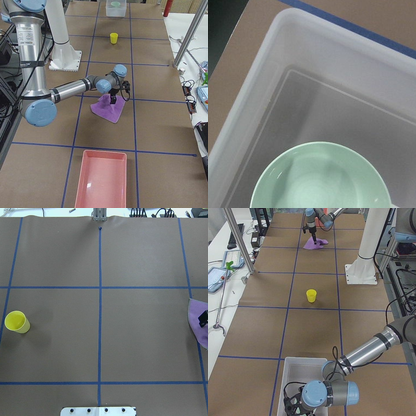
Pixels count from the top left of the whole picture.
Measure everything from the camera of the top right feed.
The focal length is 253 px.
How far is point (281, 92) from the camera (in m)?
0.27
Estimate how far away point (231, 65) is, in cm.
27.5
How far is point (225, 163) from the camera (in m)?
0.21
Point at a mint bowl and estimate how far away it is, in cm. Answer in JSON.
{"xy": [322, 187], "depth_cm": 25.6}
